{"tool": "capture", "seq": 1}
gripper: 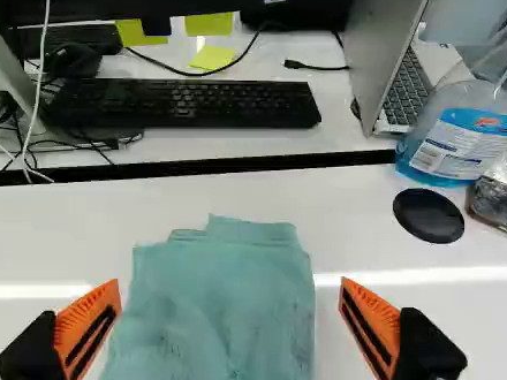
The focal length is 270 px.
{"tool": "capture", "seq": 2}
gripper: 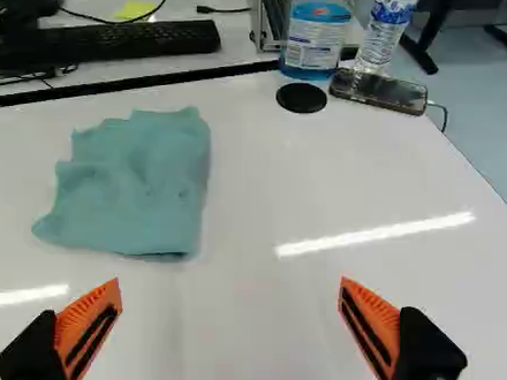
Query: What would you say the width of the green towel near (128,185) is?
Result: 20.0 cm
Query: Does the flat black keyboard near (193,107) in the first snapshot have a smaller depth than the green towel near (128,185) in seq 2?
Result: no
